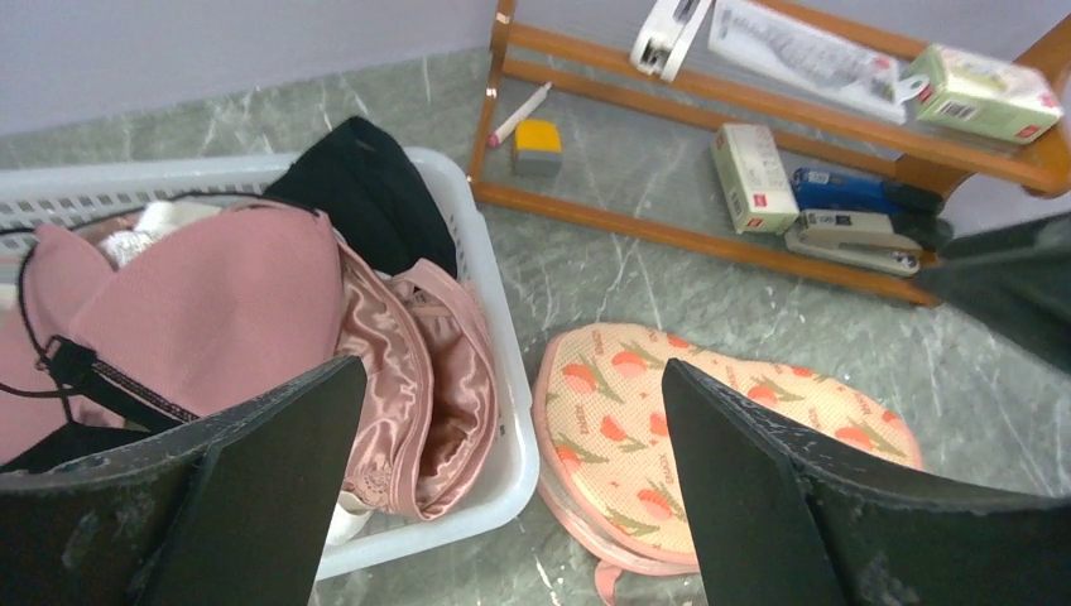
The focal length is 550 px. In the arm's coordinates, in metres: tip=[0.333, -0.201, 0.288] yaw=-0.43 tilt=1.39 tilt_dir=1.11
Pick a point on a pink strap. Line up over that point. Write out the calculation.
Pink strap: pixel (608, 573)
Where the gripper would land: (462, 485)
Error right in the picture ≈ 0.113 m
Error up in the picture ≈ -0.037 m
Picture right, in the arm's axes = (cos(yaw), sin(yaw)) = (cos(-0.43), sin(-0.43)) = (0.909, -0.417)
Picture up, in the arm's axes = (-sin(yaw), cos(yaw)) = (0.417, 0.909)
Move = error right × picture right + error up × picture up = 0.113 × (0.909, -0.417) + (-0.037) × (0.417, 0.909) = (0.087, -0.081) m
Goal = tip + move = (0.333, -0.201) + (0.087, -0.081) = (0.420, -0.282) m
Distance to move = √(0.087² + (-0.081)²) = 0.119 m
Lined up to begin with (within 0.02 m)? 0.119 ≥ 0.02, so no
